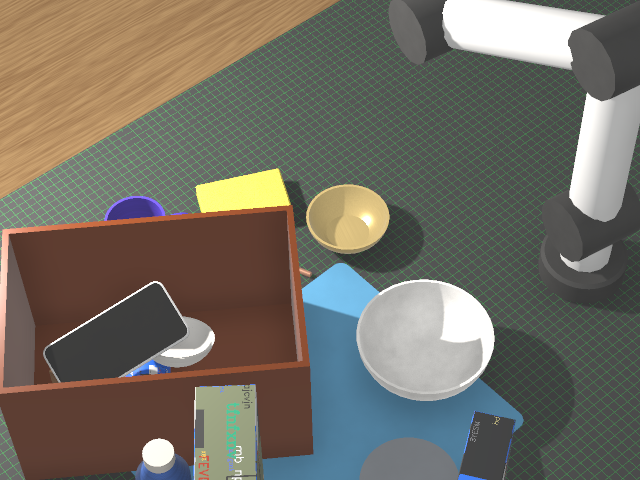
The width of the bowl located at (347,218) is 9 centimeters.
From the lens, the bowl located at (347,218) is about 178 centimeters away.
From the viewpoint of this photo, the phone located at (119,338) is 156 centimeters away.
